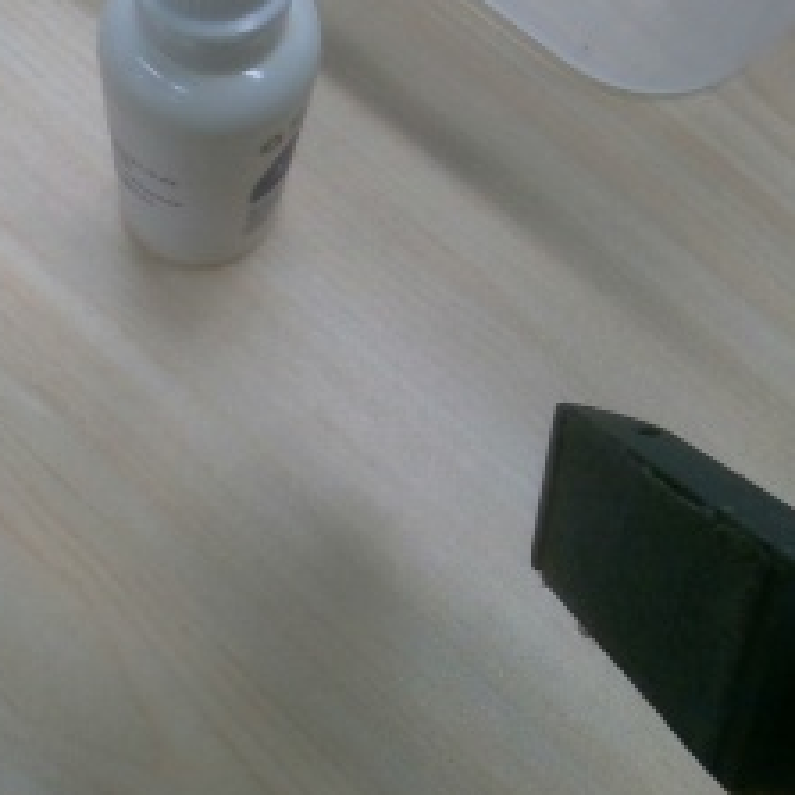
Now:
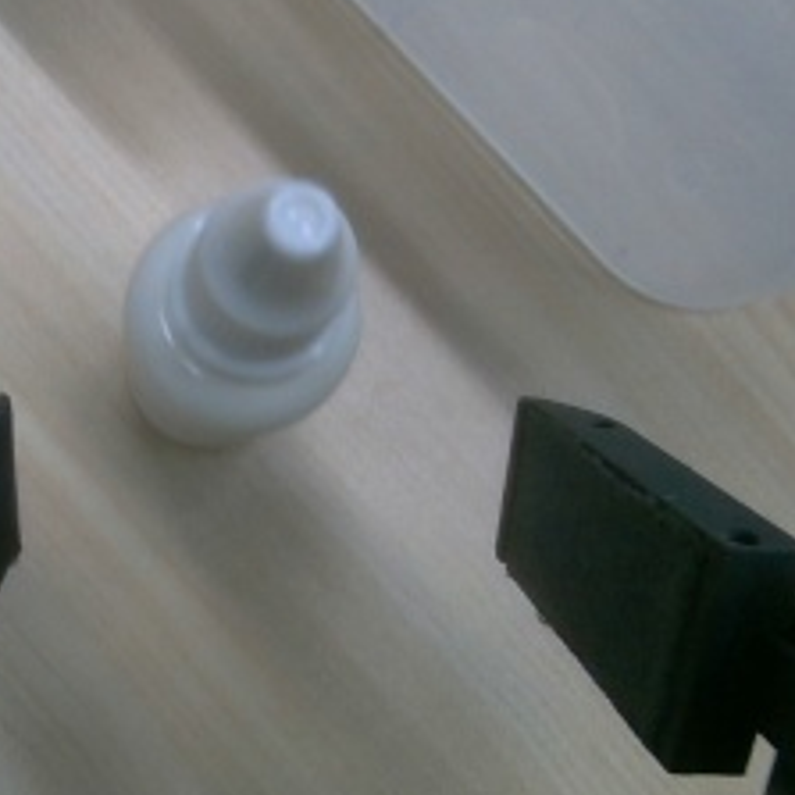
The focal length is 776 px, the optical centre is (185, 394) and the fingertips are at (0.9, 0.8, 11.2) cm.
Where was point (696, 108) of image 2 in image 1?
out of view
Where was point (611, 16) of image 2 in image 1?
out of view
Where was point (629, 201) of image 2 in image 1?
[582, 4]
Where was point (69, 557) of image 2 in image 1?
[82, 385]
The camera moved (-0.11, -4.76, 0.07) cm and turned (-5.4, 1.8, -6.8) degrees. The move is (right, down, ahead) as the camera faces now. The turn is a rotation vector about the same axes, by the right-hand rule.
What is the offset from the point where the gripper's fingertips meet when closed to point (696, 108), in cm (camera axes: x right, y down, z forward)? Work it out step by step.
Match in image 1: out of view, so can't triangulate
Estimated depth ≈ 15.9 cm
Right of the camera = (x - centre x) · depth / focal length = (696 - 185) · 15.9 / 776 = 10.5 cm
Down from the camera = (y - centre y) · depth / focal length = (108 - 394) · 15.9 / 776 = -5.9 cm
From the fingertips = (right, down, depth) - fingertips = (10.5, -5.9, 15.9) - (0.9, 0.8, 11.2) = (9.6, -6.7, 4.7) cm
Between the fingers? no
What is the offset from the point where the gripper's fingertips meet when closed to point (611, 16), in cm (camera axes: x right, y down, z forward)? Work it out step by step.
Match in image 1: out of view, so can't triangulate
Estimated depth ≈ 16.0 cm
Right of the camera ≈ 8.9 cm
Down from the camera ≈ -7.9 cm
From the fingertips = (right, down, depth) - fingertips = (8.9, -7.9, 16.0) - (0.9, 0.8, 11.2) = (8.0, -8.7, 4.8) cm
Between the fingers? no
